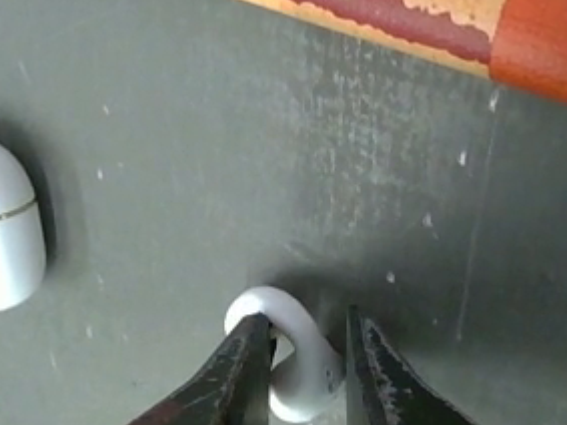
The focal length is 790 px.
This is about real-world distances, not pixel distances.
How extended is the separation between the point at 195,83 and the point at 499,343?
0.249 feet

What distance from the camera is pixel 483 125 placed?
12.1 centimetres

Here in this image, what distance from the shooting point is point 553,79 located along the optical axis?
0.101 metres

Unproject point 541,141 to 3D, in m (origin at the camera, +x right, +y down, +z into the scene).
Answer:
(0.039, -0.011, 0.116)

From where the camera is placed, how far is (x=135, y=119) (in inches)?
6.68

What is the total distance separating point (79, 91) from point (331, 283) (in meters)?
0.073

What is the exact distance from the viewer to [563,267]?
4.76 inches

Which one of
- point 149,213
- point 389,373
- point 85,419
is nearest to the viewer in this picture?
point 389,373

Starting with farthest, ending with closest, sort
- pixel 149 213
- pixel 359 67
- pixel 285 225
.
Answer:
pixel 149 213, pixel 285 225, pixel 359 67

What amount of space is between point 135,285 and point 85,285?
1.9 centimetres

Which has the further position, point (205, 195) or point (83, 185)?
point (83, 185)

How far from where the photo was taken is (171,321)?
0.609 ft

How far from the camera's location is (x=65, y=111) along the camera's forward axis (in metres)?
0.183

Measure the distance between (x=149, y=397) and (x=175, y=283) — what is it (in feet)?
0.130

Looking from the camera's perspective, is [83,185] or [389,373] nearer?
[389,373]

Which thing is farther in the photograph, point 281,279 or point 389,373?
point 281,279

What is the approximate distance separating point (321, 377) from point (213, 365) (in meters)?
0.038

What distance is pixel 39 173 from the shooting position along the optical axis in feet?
0.647

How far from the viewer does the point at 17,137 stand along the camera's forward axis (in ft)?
0.648

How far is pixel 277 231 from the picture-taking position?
15.5 cm

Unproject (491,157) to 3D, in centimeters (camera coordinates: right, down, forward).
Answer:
(3.3, -0.9, 12.2)

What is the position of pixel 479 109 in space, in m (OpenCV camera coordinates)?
(0.031, -0.016, 0.121)

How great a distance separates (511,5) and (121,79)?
92mm
